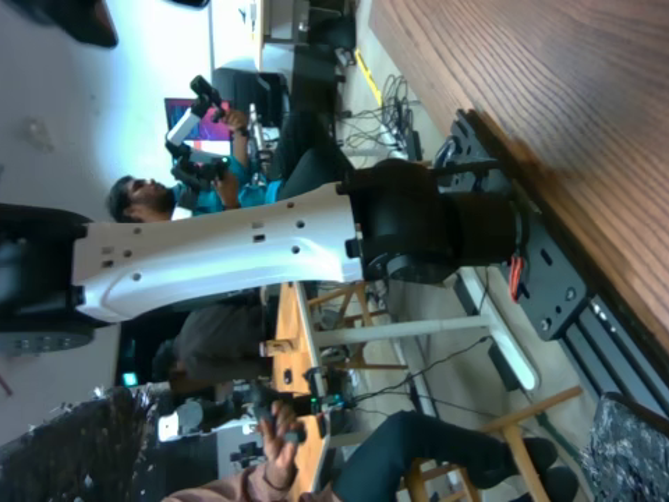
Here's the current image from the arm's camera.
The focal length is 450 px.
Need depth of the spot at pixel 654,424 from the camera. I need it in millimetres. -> 72 millimetres
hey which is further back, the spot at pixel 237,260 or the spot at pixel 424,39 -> the spot at pixel 424,39
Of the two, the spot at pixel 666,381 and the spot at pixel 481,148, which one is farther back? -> the spot at pixel 481,148
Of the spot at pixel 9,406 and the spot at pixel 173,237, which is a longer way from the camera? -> the spot at pixel 9,406
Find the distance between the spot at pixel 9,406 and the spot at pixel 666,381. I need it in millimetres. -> 3666 millimetres
